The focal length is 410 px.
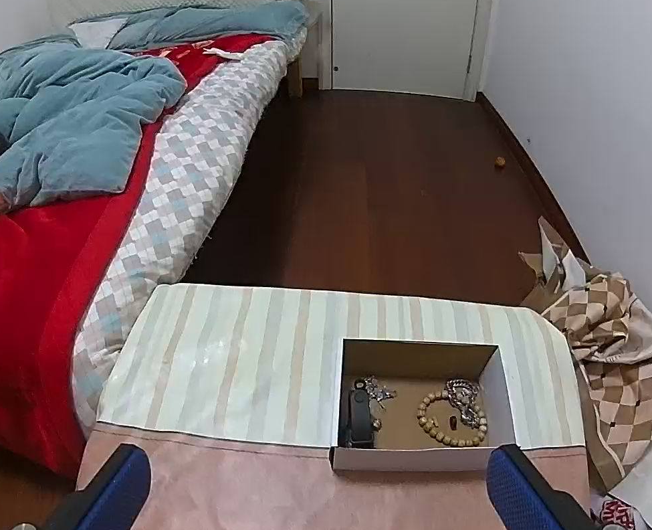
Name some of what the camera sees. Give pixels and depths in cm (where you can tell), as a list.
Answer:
- striped cloth (233,365): 47.3 cm
- bed (33,195): 66.1 cm
- small white cardboard box (407,460): 35.1 cm
- black watch (362,419): 37.4 cm
- wooden bead bracelet (447,420)

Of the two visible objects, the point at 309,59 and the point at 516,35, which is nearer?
the point at 516,35

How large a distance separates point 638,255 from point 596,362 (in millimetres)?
386

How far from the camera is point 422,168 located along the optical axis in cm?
165.7

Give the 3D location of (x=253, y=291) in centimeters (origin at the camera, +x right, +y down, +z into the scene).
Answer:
(-10.0, 3.6, 56.0)

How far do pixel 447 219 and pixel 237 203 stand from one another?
0.75 m

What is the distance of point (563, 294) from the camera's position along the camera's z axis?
0.87 m

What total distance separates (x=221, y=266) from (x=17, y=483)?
0.86 m

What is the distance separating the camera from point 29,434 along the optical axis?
1.602 ft

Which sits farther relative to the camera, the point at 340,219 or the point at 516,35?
the point at 516,35

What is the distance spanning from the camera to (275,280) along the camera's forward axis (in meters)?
1.19

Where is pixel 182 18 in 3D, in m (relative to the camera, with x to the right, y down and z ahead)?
(-0.668, -1.224, 1.649)

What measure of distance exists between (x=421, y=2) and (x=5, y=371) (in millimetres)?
2359

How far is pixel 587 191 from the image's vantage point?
3.900 feet

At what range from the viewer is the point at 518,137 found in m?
1.76

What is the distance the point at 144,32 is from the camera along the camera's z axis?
65.05 inches

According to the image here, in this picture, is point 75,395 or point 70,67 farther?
point 70,67

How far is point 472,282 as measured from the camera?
119.9cm
